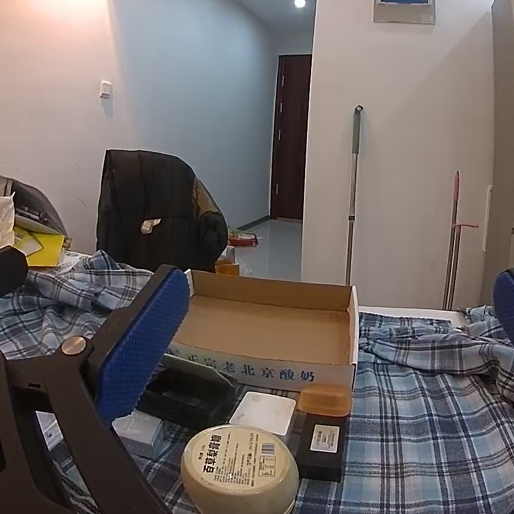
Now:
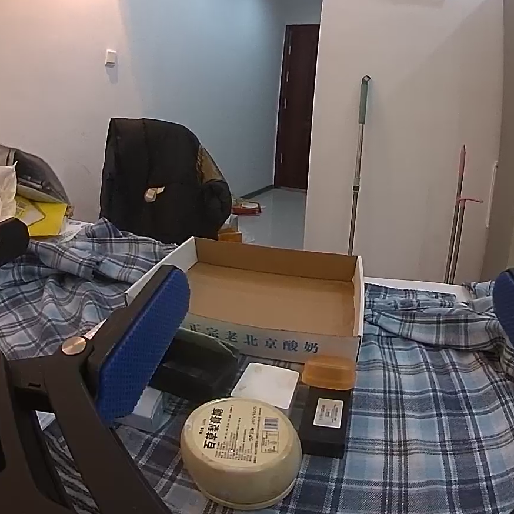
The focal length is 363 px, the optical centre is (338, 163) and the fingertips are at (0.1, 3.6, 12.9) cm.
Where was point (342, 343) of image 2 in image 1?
[338, 371]
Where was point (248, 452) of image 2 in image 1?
[246, 476]
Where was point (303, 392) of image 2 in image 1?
[300, 419]
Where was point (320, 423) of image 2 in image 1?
[317, 448]
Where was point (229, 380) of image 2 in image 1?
[227, 408]
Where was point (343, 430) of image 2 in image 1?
[340, 455]
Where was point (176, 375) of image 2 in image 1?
[175, 404]
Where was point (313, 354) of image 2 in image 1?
[309, 383]
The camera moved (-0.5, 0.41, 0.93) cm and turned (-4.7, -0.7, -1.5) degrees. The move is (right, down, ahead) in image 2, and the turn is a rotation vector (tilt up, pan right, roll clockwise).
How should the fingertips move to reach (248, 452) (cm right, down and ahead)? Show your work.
Same point in image 1: (246, 476)
Lens distortion: too large to triangulate
Estimated depth ~ 14.6 cm
Right of the camera ~ -4.9 cm
Down from the camera ~ 15.7 cm
Offset = (right, down, depth) - fingertips = (-4.9, 15.7, 14.6) - (0.1, 3.6, 12.9) = (-5.0, 12.1, 1.7) cm
Between the fingers? no
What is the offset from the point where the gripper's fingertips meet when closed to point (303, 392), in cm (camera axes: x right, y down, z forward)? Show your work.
Same point in image 1: (300, 419)
Lens distortion: too large to triangulate
Estimated depth ~ 25.0 cm
Right of the camera ~ -2.9 cm
Down from the camera ~ 18.5 cm
Offset = (right, down, depth) - fingertips = (-2.9, 18.5, 25.0) - (0.1, 3.6, 12.9) = (-3.0, 14.9, 12.1) cm
Between the fingers? no
